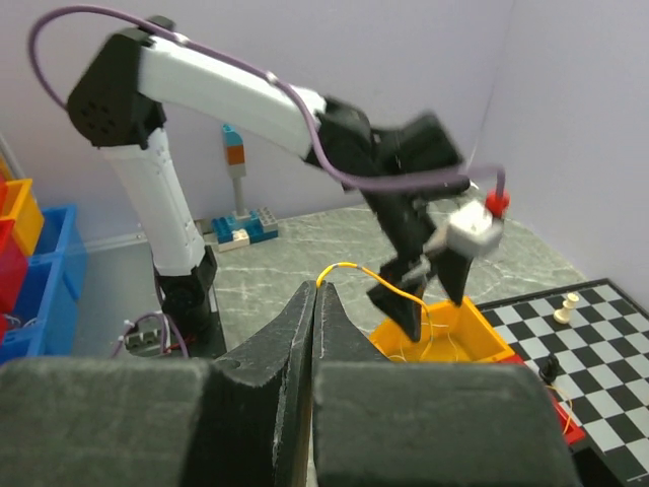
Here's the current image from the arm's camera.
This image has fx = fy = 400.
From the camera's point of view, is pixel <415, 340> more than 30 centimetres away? yes
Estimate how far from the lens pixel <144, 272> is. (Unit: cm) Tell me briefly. The depth of pixel <144, 272> is 76 centimetres.
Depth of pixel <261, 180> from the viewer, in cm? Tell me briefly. In camera coordinates, pixel <261, 180> has a depth of 88 centimetres.
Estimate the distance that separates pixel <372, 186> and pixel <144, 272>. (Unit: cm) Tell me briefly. Pixel <372, 186> and pixel <144, 272> are 54 centimetres apart.
